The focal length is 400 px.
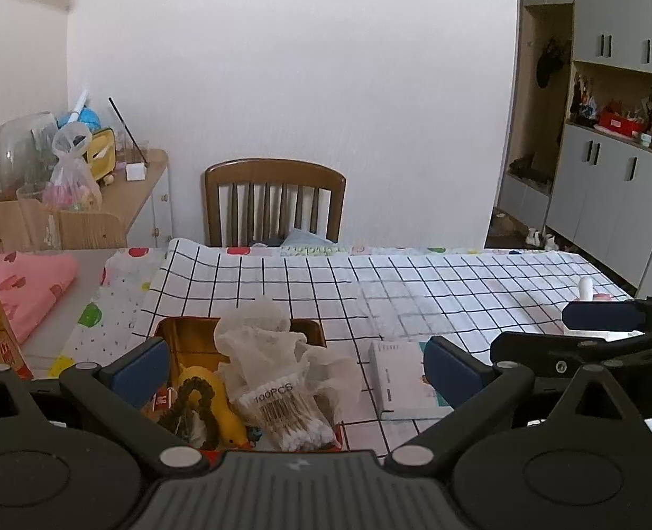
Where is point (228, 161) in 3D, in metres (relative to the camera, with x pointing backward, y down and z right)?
(-1.192, -0.325, -0.306)

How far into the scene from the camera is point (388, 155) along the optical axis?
136.1 cm

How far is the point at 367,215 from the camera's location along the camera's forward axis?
145.2 centimetres

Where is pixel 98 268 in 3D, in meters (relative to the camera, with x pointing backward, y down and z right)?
(-0.597, 0.010, -0.388)

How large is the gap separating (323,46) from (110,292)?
1006 mm

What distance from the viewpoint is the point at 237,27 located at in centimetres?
104.9

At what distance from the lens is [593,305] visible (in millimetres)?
209

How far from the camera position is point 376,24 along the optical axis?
113.0 centimetres

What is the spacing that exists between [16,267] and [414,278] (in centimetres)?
68.4

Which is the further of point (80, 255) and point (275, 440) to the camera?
point (80, 255)

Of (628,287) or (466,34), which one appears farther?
(628,287)

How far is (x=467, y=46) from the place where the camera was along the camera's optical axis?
122.0 cm

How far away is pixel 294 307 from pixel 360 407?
0.20 metres

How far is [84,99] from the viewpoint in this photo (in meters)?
0.93

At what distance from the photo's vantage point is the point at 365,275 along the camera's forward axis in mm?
658

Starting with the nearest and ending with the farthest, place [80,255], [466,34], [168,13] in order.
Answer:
[80,255] → [168,13] → [466,34]

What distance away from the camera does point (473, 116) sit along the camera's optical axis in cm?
135.5

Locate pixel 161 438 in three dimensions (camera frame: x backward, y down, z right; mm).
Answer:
(-62, 32, -29)

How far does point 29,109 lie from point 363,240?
1.22 metres

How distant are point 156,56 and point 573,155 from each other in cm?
258.5

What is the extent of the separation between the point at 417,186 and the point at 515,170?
2.04 meters

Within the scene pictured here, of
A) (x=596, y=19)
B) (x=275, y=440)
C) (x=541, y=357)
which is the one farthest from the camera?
(x=596, y=19)

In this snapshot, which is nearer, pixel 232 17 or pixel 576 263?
pixel 576 263
